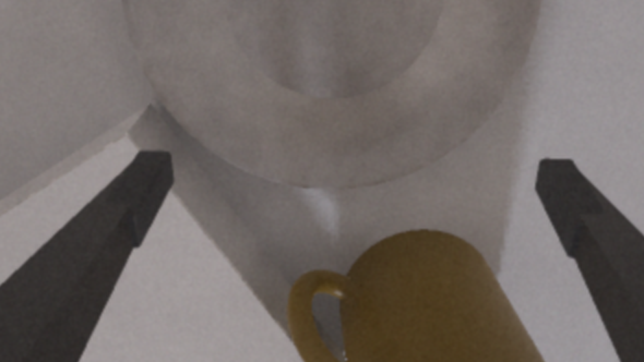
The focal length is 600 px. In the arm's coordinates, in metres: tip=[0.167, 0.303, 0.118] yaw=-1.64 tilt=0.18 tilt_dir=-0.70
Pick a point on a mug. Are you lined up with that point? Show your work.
Mug: pixel (430, 359)
Spot straight below the gripper: (327, 70)
Error right in the image ≈ 0.032 m
Error up in the image ≈ -0.085 m
Image right, in the arm's axes = (cos(yaw), sin(yaw)) = (cos(-1.64), sin(-1.64)) = (-0.069, -0.998)
Image up, in the arm's axes = (-sin(yaw), cos(yaw)) = (0.998, -0.069)
Move = error right * image right + error up * image up = 0.032 * (-0.069, -0.998) + (-0.085) * (0.998, -0.069) = (-0.087, -0.026) m
Target = tip + move = (0.167, 0.303) + (-0.087, -0.026) = (0.080, 0.277) m
Length of the move = sqrt((-0.087)^2 + (-0.026)^2) = 0.091 m
Lined up (within 0.02 m)? 0.091 >= 0.02, so no
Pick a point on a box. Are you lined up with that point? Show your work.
Box: pixel (165, 335)
Spot straight below the gripper: (327, 70)
Error right in the image ≈ -0.072 m
Error up in the image ≈ -0.106 m
Image right, in the arm's axes = (cos(yaw), sin(yaw)) = (cos(-1.64), sin(-1.64)) = (-0.069, -0.998)
Image up, in the arm's axes = (-sin(yaw), cos(yaw)) = (0.998, -0.069)
Move = error right * image right + error up * image up = -0.072 * (-0.069, -0.998) + (-0.106) * (0.998, -0.069) = (-0.101, 0.079) m
Target = tip + move = (0.167, 0.303) + (-0.101, 0.079) = (0.066, 0.382) m
Length of the move = sqrt((-0.101)^2 + 0.079^2) = 0.128 m
Lined up (within 0.02 m)? 0.128 >= 0.02, so no
